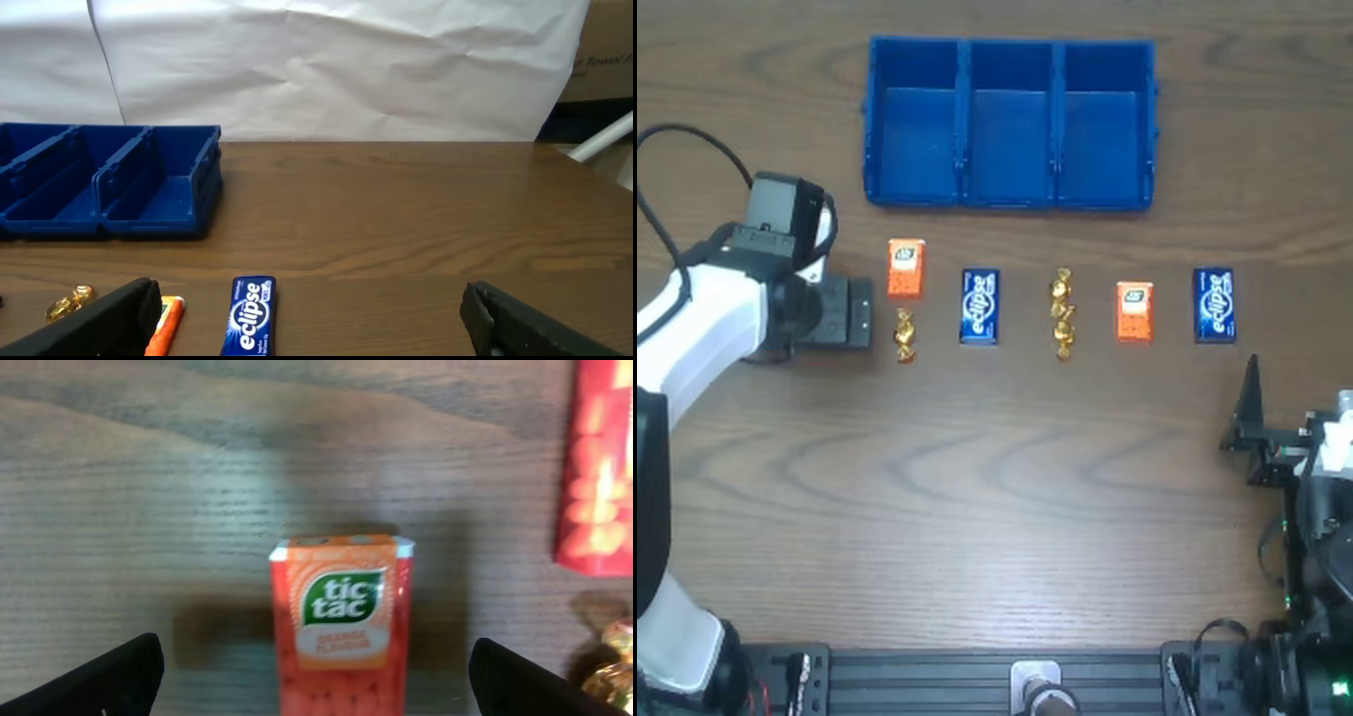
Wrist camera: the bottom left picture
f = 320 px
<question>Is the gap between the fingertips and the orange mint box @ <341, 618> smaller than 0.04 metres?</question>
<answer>yes</answer>
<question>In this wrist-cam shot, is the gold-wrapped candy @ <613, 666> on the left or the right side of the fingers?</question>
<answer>right</answer>
